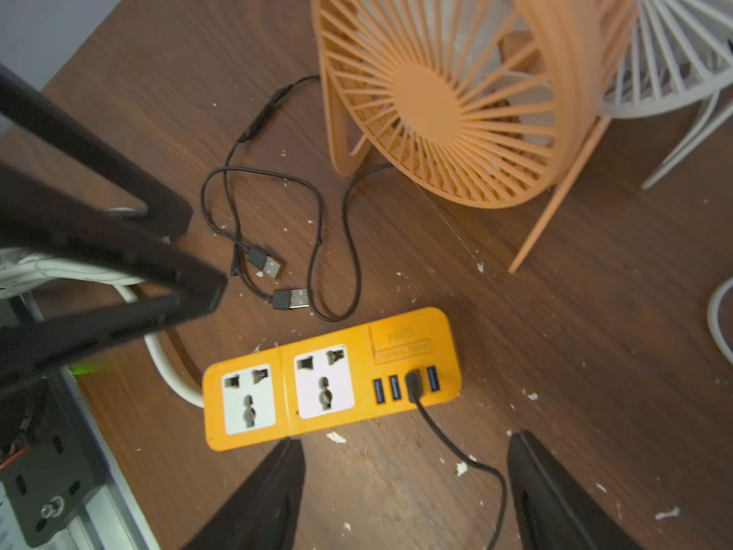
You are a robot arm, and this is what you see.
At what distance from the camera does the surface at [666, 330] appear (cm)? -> approx. 16.1 cm
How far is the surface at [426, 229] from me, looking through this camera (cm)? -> approx. 21.2 cm
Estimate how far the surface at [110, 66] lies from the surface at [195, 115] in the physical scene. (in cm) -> approx. 13.4 cm
